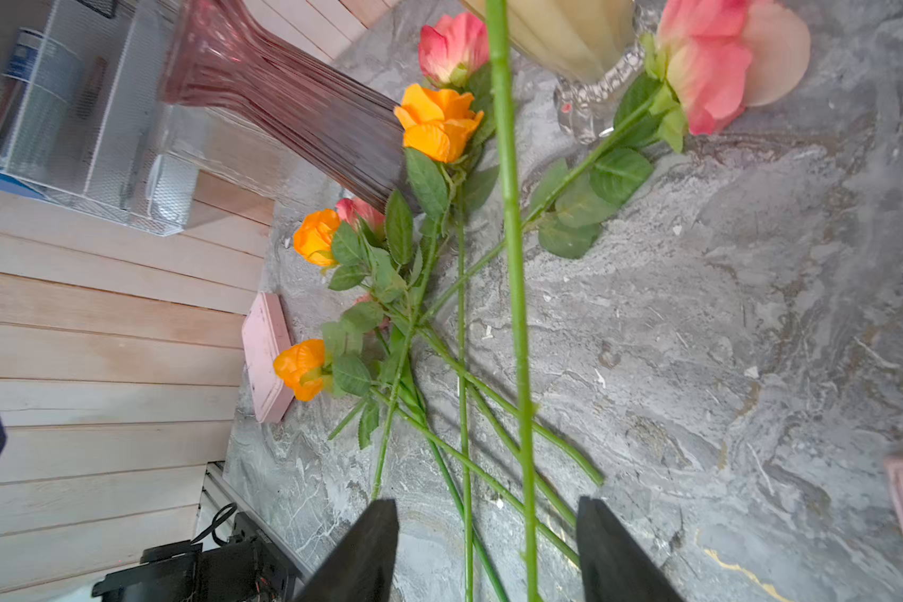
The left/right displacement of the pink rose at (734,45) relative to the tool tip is 114 mm to the right.
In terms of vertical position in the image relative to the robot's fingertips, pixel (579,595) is further down.
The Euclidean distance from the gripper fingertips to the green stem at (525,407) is 171 mm.
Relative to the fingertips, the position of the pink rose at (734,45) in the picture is higher.
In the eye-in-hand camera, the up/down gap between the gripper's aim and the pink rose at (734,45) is 119 mm up.
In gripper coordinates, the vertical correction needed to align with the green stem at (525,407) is 88 mm down.
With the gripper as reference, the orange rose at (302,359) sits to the left.
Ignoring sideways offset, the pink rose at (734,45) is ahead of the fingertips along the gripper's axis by 141 mm.
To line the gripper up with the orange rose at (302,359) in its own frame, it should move 222 mm to the left and 144 mm down.
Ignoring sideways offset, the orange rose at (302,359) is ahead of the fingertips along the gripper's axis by 289 mm.
